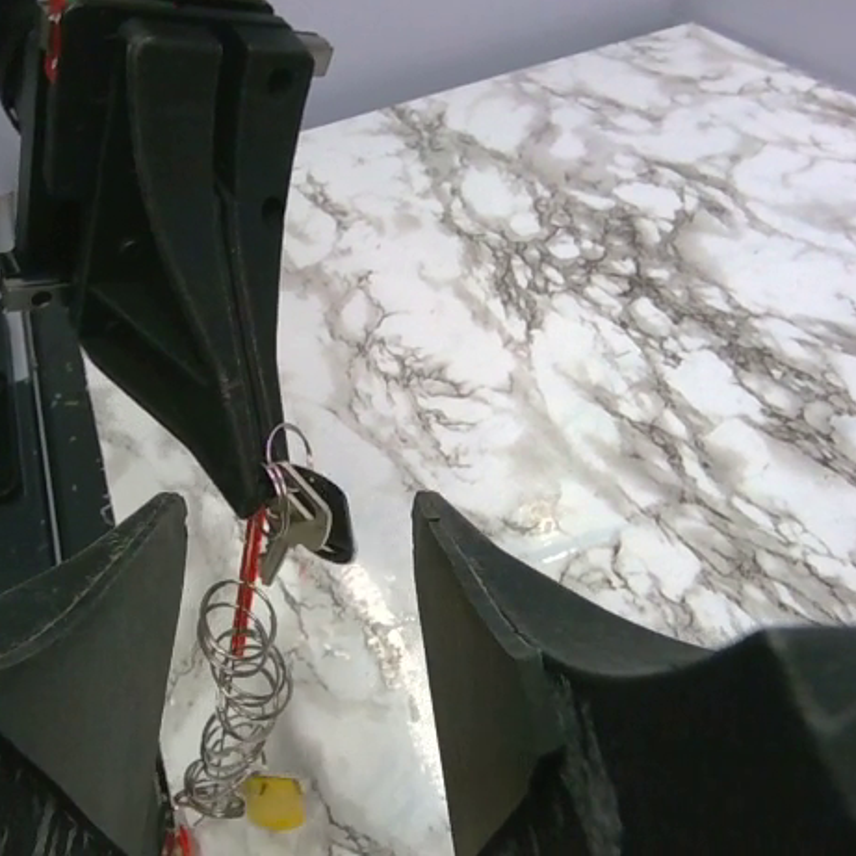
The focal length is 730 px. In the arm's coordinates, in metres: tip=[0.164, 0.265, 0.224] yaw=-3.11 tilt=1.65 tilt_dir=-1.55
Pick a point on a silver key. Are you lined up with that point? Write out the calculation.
Silver key: at (303, 520)
Going straight down, the gripper lands at: (364, 823)
Offset right in the picture: about -0.004 m
Offset up in the picture: about 0.027 m
Picture right, in the arm's axes = (cos(yaw), sin(yaw)) = (cos(-3.11), sin(-3.11)) = (-1.000, -0.032)
Picture up, in the arm's axes = (-sin(yaw), cos(yaw)) = (0.032, -1.000)
Move = offset right * picture right + offset up * picture up = -0.004 * (-1.000, -0.032) + 0.027 * (0.032, -1.000) = (0.005, -0.027) m
Goal = tip + move = (0.164, 0.265) + (0.005, -0.027) = (0.169, 0.238) m
Distance to move = sqrt(0.005^2 + (-0.027)^2) = 0.027 m
Lined up (within 0.02 m)? 0.027 >= 0.02, so no
